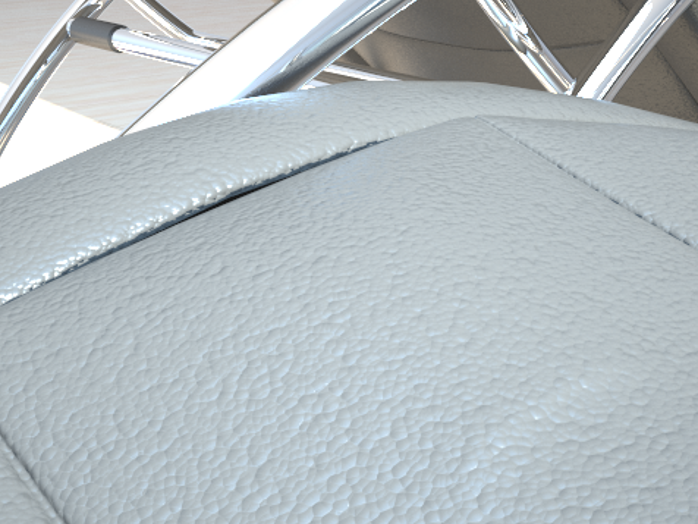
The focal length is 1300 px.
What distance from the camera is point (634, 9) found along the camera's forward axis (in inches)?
39.0

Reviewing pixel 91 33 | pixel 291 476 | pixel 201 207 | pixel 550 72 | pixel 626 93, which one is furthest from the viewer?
pixel 91 33

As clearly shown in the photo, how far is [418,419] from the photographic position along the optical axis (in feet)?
0.91

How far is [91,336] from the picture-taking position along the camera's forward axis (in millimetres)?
318

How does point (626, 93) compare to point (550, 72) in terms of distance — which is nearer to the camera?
point (550, 72)

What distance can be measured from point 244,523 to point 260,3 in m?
4.95

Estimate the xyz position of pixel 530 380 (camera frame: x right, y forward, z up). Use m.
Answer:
(0.04, 0.28, -0.03)

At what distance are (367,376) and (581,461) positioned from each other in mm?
52

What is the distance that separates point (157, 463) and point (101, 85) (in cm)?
326

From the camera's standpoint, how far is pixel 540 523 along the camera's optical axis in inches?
9.8

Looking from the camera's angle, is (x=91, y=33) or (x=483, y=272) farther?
(x=91, y=33)

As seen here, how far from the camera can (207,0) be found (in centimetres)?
518

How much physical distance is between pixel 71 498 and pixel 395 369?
75 millimetres

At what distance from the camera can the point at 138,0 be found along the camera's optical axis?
149 centimetres

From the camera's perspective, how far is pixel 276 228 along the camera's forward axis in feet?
1.13

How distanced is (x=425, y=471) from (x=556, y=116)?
242mm

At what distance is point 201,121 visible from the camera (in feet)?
1.41

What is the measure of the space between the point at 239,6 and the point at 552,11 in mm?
3937

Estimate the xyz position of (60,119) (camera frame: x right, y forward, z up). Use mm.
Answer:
(-668, 3041, 331)

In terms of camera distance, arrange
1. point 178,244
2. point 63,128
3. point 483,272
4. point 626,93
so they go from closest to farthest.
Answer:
point 483,272
point 178,244
point 626,93
point 63,128

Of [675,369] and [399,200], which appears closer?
[675,369]

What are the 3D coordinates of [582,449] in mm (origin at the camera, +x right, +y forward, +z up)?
(48, 266, -38)

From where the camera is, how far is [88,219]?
369mm
